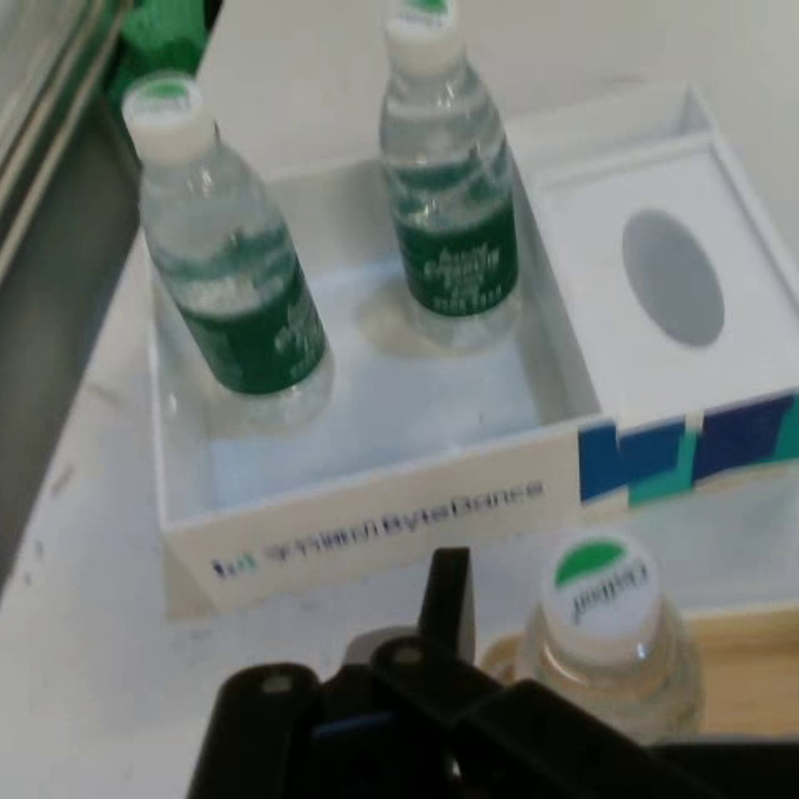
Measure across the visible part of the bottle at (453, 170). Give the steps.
True size ≈ 5.8 cm
Opposite edges: (387, 183), (510, 160)
Size in pixels = √((510 - 387)² + (183 - 160)²) = 125 px
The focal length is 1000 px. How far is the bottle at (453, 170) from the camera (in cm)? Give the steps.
Distance = focal length × true size / size in pixels = 1000 × 5.8 / 125 = 46.4 cm
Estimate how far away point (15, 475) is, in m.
0.85
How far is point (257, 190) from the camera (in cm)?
43.6
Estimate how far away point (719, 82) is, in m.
0.66
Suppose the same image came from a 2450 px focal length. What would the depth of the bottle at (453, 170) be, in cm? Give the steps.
Distance = focal length × true size / size in pixels = 2450 × 5.8 / 125 = 113.7 cm
